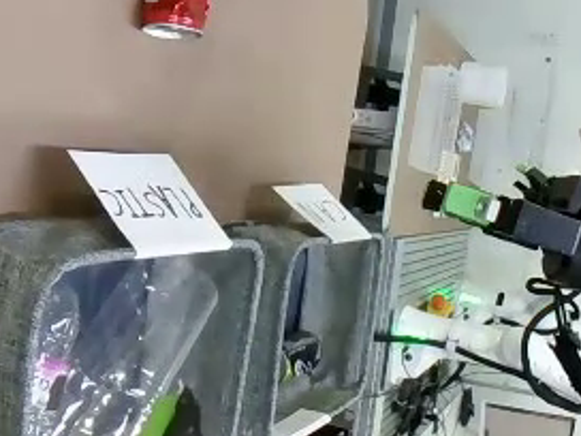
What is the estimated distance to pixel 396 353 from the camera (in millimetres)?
2199

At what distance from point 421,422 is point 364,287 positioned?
156.1 cm

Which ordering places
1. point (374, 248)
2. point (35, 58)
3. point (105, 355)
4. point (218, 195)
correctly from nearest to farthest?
1. point (35, 58)
2. point (105, 355)
3. point (218, 195)
4. point (374, 248)

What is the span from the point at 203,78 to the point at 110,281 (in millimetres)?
220

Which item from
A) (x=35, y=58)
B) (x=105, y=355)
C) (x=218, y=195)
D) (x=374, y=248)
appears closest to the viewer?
(x=35, y=58)

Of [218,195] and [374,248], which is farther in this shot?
[374,248]

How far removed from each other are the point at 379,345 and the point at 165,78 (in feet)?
5.13

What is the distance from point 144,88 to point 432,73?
1.51 meters

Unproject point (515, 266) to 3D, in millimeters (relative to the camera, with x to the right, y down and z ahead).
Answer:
(986, 210, 3301)

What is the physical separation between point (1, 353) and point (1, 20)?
0.22 meters

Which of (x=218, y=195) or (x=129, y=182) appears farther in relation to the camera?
(x=218, y=195)

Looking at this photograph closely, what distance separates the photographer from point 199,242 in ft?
1.92

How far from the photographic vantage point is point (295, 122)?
0.94 meters

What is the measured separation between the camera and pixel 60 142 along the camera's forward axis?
0.57m

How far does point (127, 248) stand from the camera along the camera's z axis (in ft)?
1.67

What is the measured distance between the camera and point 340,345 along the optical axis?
102.0 centimetres

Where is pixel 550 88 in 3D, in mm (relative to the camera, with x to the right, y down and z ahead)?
(1223, -619, 3505)

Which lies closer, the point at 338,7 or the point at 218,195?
the point at 218,195

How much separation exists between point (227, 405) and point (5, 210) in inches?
11.16

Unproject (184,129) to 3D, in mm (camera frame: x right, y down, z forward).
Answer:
(-100, -83, 723)

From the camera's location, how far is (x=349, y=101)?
3.554 feet

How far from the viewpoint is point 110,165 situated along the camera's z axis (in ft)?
1.86

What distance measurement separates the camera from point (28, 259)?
0.45 meters
